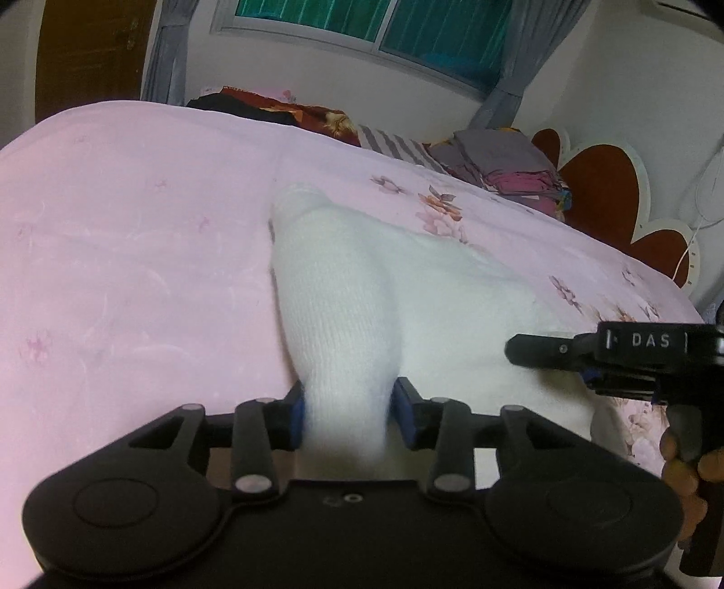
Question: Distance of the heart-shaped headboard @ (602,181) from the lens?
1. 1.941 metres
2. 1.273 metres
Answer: 2

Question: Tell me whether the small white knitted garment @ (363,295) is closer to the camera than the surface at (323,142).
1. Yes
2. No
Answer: 1

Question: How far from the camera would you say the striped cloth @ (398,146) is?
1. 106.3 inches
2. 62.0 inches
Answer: 2

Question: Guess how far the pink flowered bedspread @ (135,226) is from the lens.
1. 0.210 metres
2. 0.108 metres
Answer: 1

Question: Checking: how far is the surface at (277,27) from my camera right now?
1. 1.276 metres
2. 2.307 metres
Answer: 1

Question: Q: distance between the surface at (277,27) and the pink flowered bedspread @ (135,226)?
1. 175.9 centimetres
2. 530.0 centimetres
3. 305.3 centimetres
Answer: 1

